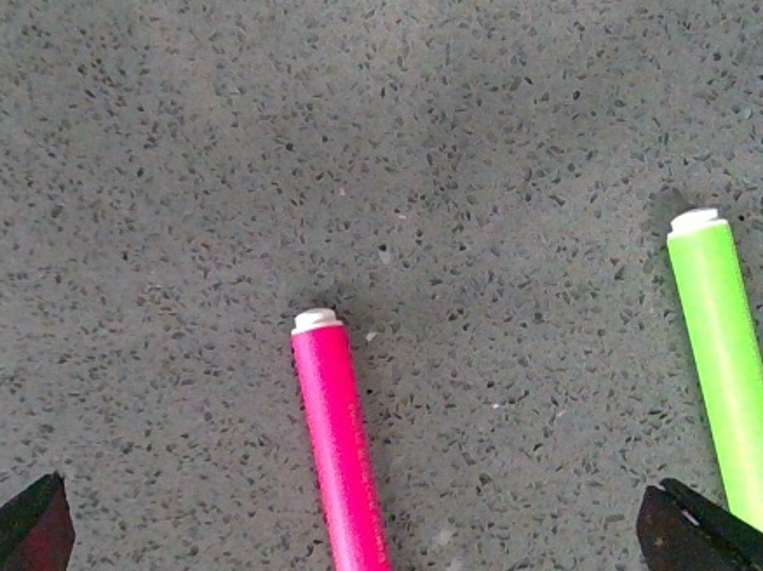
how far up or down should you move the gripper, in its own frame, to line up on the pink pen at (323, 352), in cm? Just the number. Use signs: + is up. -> -3
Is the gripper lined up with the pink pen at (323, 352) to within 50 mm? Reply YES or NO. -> YES
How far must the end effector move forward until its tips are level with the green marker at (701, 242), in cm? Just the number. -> 9
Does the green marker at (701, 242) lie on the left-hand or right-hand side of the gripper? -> right
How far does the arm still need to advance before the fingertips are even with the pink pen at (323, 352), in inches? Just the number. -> 4
